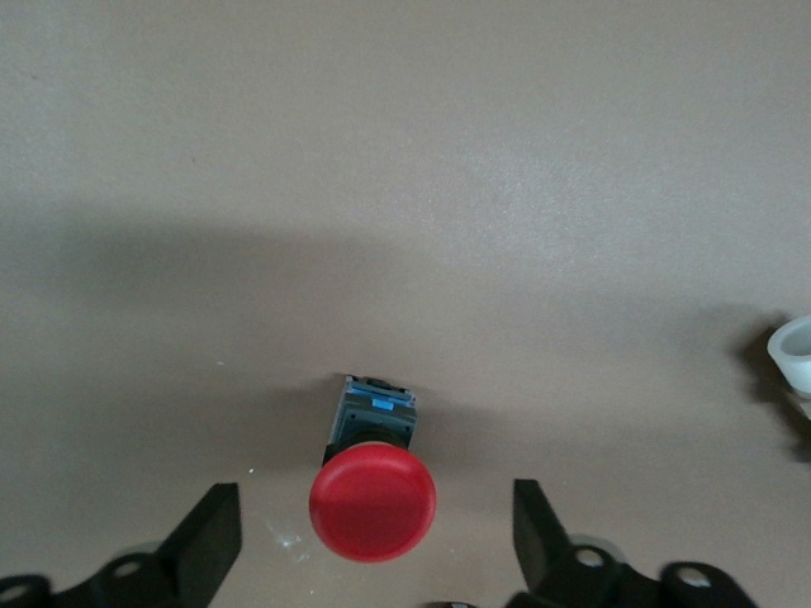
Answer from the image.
Query: How far is the fingertip position from the red button at pixel x=374, y=498 (cm)?
Result: 2.2 cm
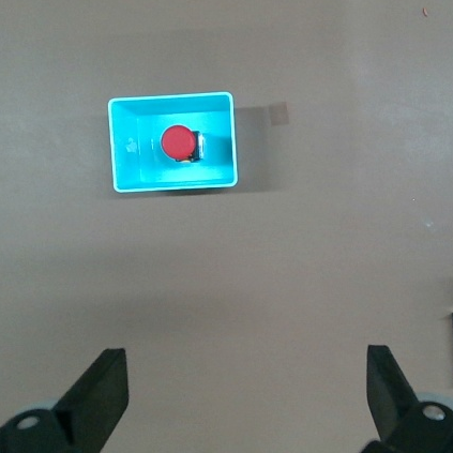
Query: How far is the fingertip position from the red button at pixel x=178, y=141 (cm)?
Result: 34.2 cm
